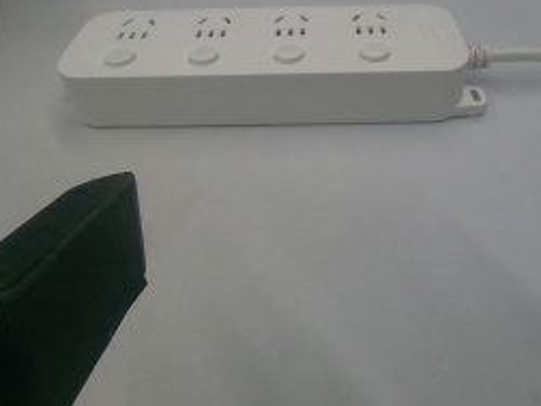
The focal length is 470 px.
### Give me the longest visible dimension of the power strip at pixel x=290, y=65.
0.196m.

